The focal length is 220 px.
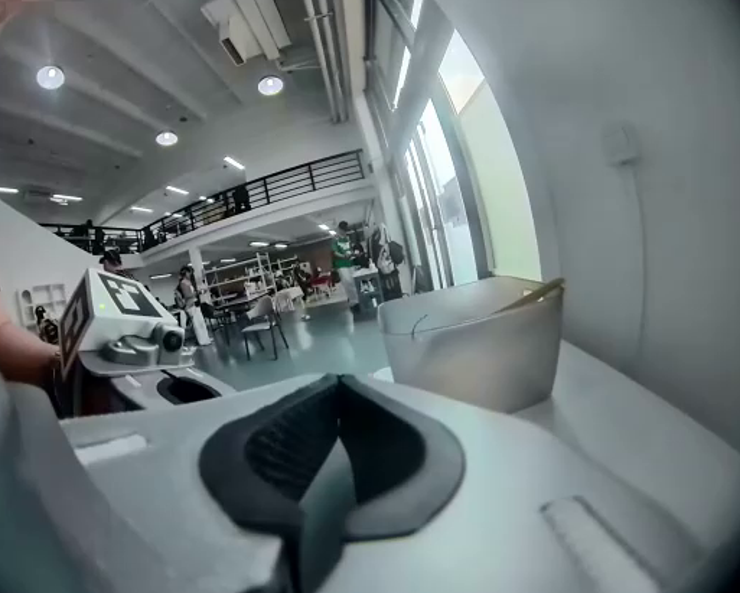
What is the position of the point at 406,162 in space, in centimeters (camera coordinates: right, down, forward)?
(59.4, -199.1, 290.6)

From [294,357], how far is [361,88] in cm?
516.5

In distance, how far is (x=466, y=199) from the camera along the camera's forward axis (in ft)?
5.218

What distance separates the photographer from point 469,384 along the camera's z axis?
1.251 ft

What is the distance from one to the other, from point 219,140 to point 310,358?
542.2 centimetres

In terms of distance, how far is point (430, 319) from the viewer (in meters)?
0.582

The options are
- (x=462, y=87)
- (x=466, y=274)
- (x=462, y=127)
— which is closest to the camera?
(x=462, y=87)

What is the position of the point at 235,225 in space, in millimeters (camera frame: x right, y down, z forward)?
(-3299, -1691, 4549)

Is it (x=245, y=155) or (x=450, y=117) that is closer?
(x=450, y=117)

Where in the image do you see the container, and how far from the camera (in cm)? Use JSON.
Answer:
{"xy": [476, 341], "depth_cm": 35.8}

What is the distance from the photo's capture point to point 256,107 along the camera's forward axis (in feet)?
11.646

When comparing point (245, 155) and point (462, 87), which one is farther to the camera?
point (245, 155)

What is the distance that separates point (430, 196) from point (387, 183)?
74.21 inches

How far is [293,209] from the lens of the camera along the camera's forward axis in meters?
4.531

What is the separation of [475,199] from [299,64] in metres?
4.403

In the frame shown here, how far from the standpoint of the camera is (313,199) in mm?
4493

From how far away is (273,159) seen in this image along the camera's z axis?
413.3 cm

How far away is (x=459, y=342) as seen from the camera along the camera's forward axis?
35.9 cm
